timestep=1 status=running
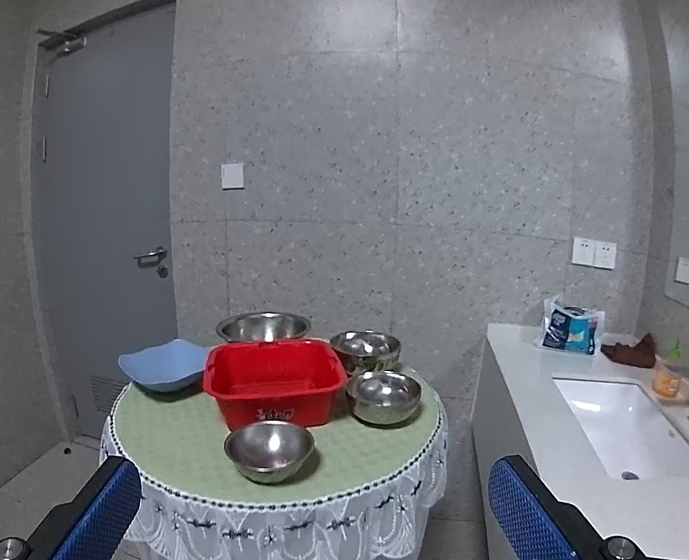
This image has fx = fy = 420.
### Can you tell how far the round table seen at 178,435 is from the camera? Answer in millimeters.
About 578 mm.

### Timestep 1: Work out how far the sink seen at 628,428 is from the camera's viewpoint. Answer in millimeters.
About 859 mm.

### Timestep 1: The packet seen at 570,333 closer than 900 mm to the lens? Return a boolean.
False

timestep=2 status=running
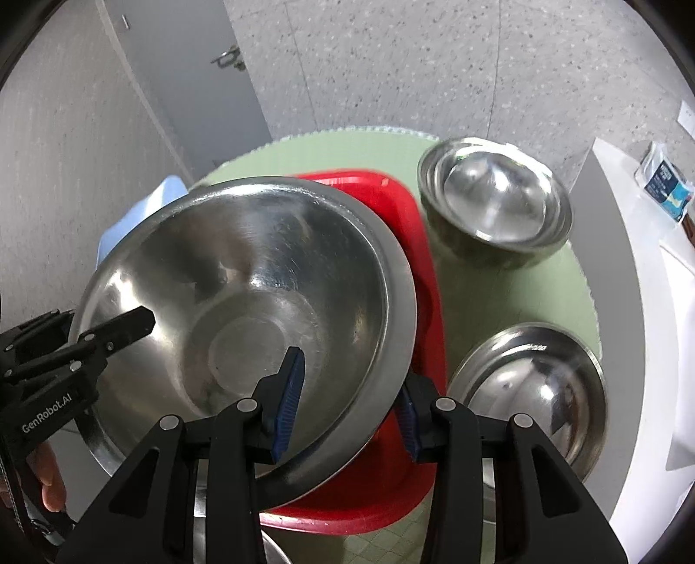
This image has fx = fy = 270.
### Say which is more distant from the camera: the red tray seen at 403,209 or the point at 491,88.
The point at 491,88.

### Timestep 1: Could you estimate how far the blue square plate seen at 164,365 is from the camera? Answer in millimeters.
About 758 mm.

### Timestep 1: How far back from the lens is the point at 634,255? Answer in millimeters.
About 1190 mm.

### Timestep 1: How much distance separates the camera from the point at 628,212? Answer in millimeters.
About 1170 mm.

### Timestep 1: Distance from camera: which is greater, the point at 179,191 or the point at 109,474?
The point at 179,191.

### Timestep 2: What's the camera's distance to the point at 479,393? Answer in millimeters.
About 168 mm.

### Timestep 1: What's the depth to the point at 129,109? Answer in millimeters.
About 1467 mm.

